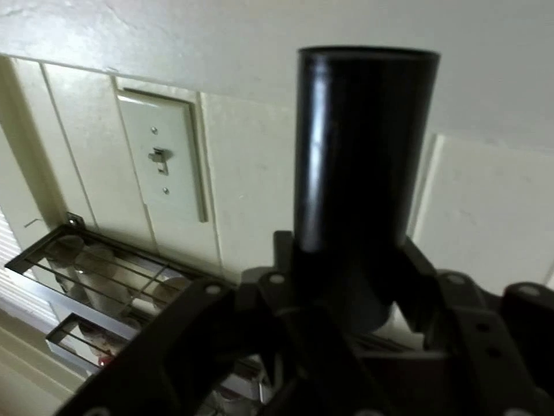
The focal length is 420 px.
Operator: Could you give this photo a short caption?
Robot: Gripper holding something black near a wall
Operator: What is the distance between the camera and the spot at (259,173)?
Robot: 334 mm
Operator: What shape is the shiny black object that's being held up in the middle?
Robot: A cylinder, slightly tapered
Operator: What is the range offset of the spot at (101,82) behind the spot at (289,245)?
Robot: 210 mm
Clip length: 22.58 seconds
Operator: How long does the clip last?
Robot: The clip lasts 22.58 seconds.
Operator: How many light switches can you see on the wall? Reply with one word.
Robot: One
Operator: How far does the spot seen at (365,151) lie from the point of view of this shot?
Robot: 118 mm
